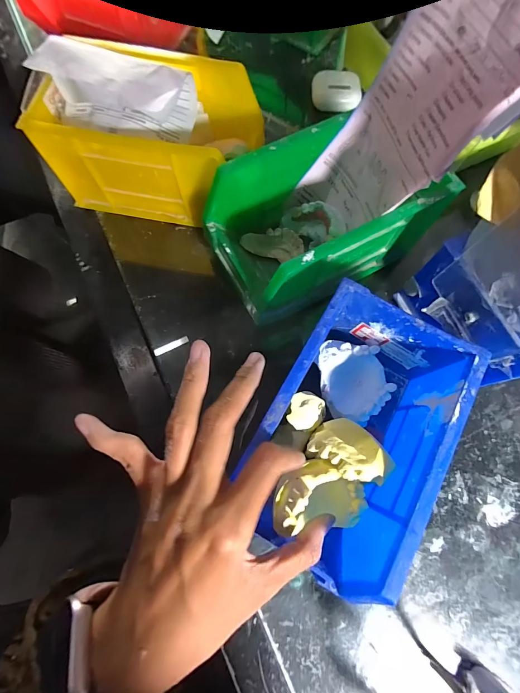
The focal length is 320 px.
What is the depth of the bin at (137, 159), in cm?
28.5
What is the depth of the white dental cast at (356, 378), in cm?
24.5
